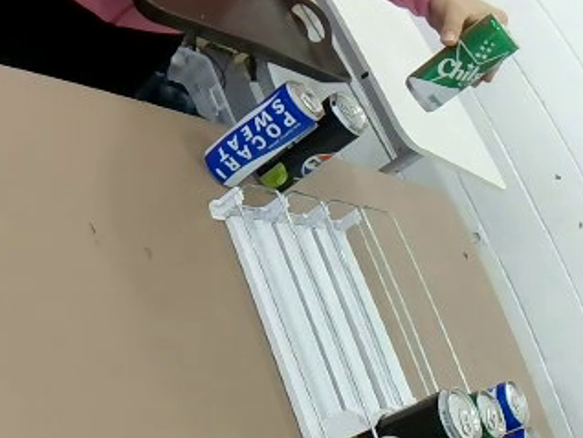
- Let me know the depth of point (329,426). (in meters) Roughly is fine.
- approx. 0.61 meters
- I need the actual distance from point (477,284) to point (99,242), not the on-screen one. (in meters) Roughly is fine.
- approx. 0.77 meters
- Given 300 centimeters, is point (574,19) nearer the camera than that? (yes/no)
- yes
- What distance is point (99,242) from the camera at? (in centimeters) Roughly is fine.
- approx. 54 centimeters
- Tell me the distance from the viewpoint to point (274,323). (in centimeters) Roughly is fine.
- approx. 64 centimeters
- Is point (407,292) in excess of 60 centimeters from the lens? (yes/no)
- yes
